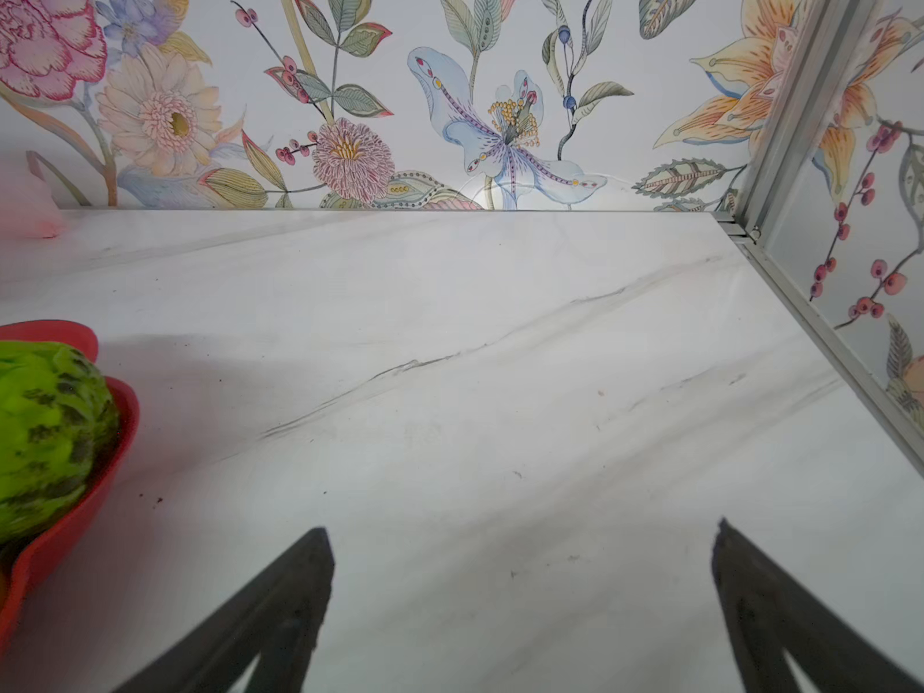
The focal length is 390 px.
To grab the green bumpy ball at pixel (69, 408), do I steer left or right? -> left
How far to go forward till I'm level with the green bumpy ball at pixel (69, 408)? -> 4.7 cm
